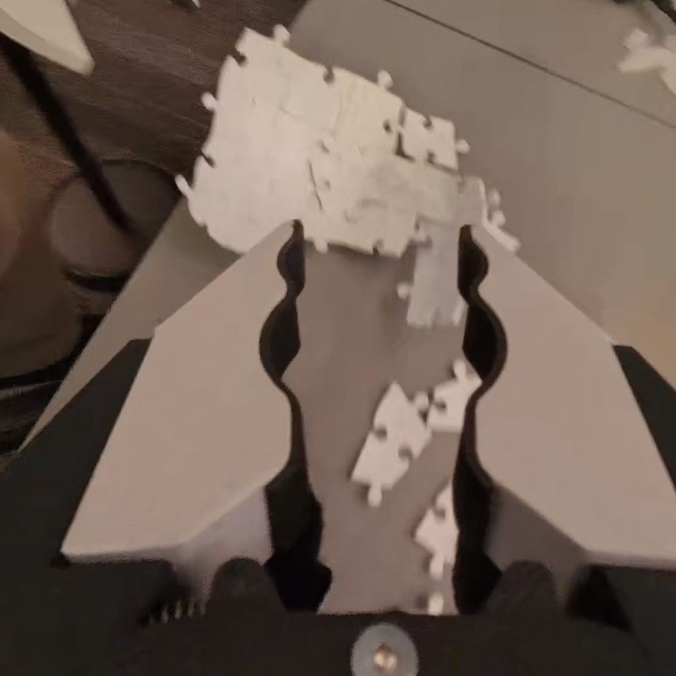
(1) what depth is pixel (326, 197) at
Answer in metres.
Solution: around 0.247 m
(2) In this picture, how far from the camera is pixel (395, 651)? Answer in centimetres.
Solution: around 5.5 cm
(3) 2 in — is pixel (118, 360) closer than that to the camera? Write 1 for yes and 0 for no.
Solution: 0
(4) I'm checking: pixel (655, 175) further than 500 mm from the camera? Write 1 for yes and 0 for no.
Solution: 0
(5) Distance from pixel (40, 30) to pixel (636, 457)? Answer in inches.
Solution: around 8.2 in
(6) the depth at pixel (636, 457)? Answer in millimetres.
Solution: around 73 mm
